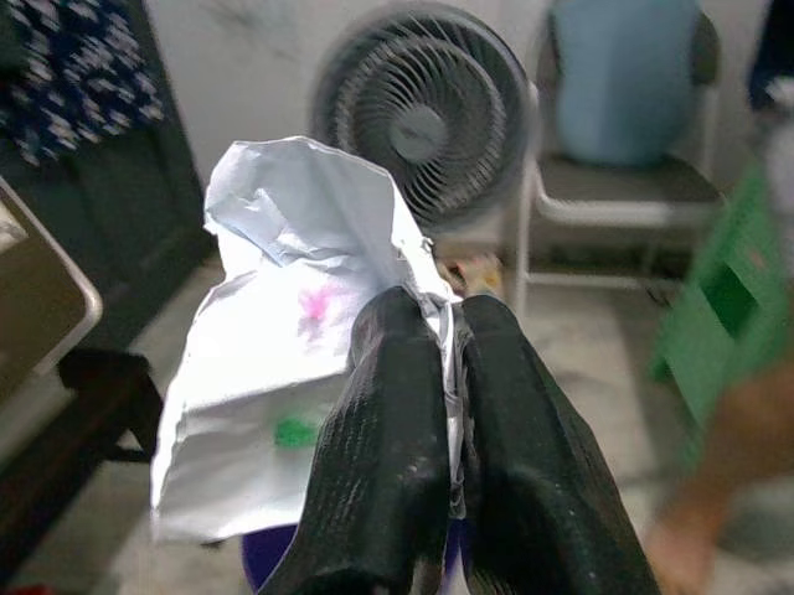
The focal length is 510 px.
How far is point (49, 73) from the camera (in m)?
1.01
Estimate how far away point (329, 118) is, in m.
0.59
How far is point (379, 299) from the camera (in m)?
0.10
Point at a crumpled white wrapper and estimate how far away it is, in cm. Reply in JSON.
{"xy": [299, 336], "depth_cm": 11.6}
